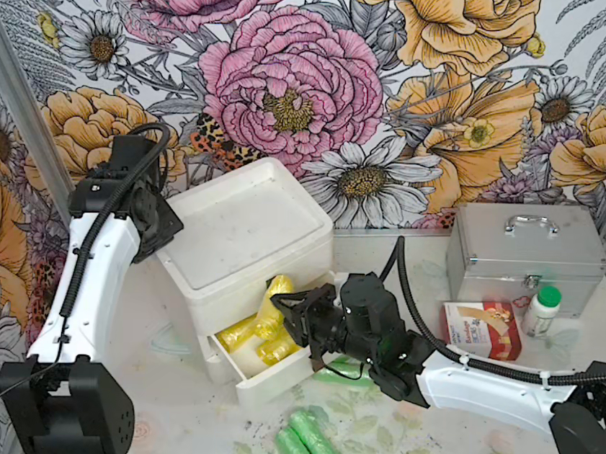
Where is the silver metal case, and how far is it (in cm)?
(493, 260), 100.2 cm
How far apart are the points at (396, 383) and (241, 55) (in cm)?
64.5
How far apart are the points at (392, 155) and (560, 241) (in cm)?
36.7
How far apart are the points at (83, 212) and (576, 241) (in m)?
0.850
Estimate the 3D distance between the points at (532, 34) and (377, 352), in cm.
64.2
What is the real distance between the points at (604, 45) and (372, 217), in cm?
55.2
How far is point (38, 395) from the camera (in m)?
0.538
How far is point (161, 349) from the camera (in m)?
1.044
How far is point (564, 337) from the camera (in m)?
1.063
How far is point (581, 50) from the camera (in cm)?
95.5
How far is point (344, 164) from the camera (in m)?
1.137
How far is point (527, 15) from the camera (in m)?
0.912
